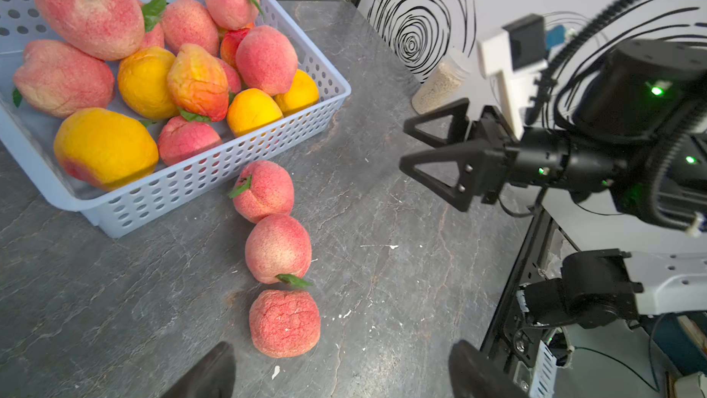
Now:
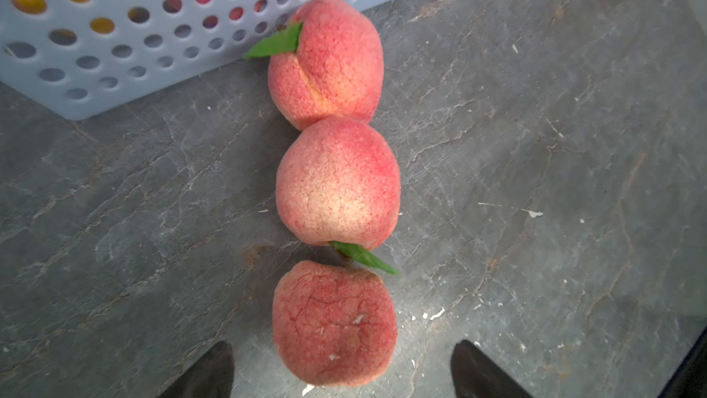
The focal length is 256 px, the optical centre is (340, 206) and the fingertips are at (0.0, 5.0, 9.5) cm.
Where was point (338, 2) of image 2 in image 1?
[267, 164]
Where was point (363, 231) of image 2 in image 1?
[293, 263]
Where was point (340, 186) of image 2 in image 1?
[279, 245]
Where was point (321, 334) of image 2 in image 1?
[279, 319]
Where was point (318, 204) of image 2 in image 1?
[270, 255]
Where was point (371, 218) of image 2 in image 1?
[295, 257]
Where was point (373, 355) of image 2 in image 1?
[307, 326]
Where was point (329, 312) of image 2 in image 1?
[282, 309]
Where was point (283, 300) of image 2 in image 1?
[256, 309]
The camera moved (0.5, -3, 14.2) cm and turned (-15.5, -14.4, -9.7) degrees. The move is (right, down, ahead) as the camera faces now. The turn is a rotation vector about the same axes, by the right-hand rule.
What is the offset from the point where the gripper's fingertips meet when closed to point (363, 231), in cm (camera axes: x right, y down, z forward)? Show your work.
Same point in image 1: (293, 263)
Lens distortion: small, but non-square pixels can throw off triangulation
Estimated depth ≈ 11.5 cm
Right of the camera = (x - centre x) × depth / focal length = (363 - 340) × 11.5 / 256 = 1.0 cm
Down from the camera = (y - centre y) × depth / focal length = (231 - 206) × 11.5 / 256 = 1.1 cm
From the fingertips = (right, down, depth) - fingertips = (1.0, 1.1, 11.5) - (0.0, 5.0, 9.5) = (1.0, -3.9, 2.0) cm
Between the fingers? no
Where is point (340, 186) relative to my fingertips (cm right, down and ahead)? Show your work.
Same point in image 1: (279, 245)
Lens distortion: small, but non-square pixels can throw off triangulation
Estimated depth ≈ 10.8 cm
Right of the camera = (x - centre x) × depth / focal length = (340 - 340) × 10.8 / 256 = 0.0 cm
Down from the camera = (y - centre y) × depth / focal length = (186 - 206) × 10.8 / 256 = -0.8 cm
From the fingertips = (right, down, depth) - fingertips = (0.0, -0.8, 10.8) - (0.0, 5.0, 9.5) = (0.0, -5.8, 1.3) cm
Between the fingers? no
